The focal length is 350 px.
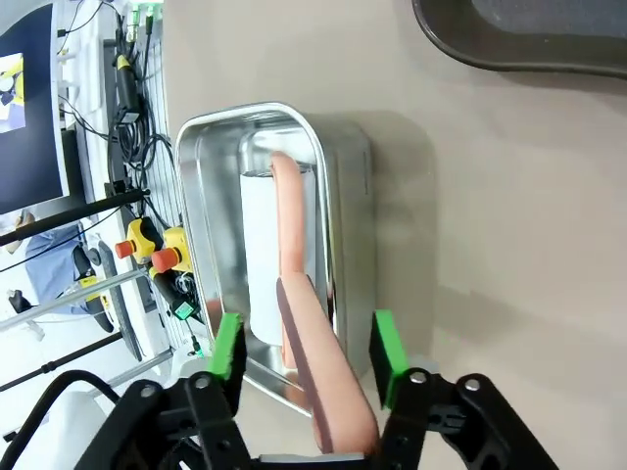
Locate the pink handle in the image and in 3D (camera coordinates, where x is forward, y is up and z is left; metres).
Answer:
(306,324), at (0.144, -0.034, 0.003)

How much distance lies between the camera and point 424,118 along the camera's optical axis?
165 mm

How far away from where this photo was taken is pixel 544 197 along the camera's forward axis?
0.137m

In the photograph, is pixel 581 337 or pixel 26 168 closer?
pixel 581 337

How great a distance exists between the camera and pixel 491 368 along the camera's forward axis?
176mm

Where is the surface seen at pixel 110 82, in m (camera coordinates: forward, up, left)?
(0.705, 0.385, 0.496)

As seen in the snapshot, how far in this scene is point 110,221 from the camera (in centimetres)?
88.4

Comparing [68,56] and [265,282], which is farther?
[68,56]

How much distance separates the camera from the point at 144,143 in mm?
678

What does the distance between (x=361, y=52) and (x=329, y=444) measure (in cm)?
18.5

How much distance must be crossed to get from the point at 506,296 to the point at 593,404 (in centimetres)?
8.7

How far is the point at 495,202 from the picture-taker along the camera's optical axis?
0.504 ft

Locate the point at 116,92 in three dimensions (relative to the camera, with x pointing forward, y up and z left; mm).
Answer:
(718, 361, 481)

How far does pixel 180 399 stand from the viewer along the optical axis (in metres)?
0.104

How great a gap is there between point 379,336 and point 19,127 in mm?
945

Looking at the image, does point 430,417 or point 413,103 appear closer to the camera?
point 430,417

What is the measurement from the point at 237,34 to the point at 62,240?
1.824m

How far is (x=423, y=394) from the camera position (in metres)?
0.102
